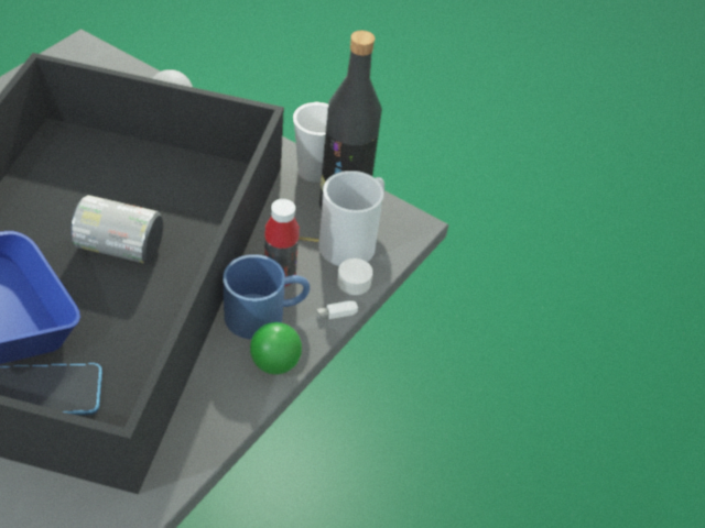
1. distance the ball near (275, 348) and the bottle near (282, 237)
The distance of the ball near (275, 348) from the bottle near (282, 237) is about 0.16 m.
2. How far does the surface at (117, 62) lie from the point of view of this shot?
In this image, the depth of the surface at (117, 62) is roughly 1.69 m.
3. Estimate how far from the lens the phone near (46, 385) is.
The phone near (46, 385) sits 1.21 m from the camera.
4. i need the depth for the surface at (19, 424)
From the viewpoint of this photo, the surface at (19, 424) is 1.08 m away.
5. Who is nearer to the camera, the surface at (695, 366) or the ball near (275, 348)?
Measured from the camera, the closer of the surface at (695, 366) and the ball near (275, 348) is the ball near (275, 348).
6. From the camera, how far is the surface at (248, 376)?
Looking through the camera, the surface at (248, 376) is about 1.26 m away.
